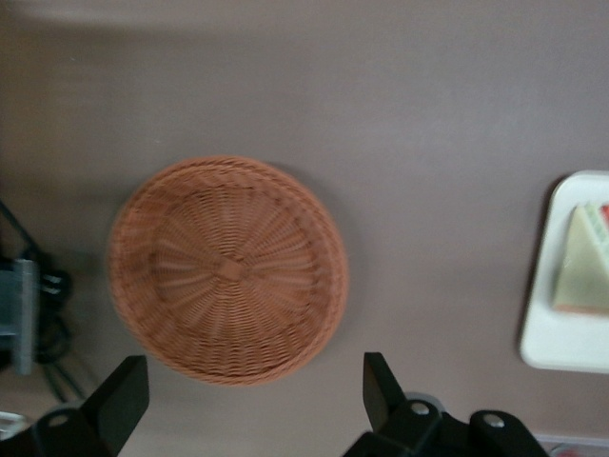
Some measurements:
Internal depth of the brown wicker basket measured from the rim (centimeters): 4
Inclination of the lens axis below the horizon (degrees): 77
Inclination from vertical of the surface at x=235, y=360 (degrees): 45
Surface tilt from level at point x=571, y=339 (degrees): 0
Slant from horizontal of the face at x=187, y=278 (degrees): 2
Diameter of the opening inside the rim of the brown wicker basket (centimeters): 27
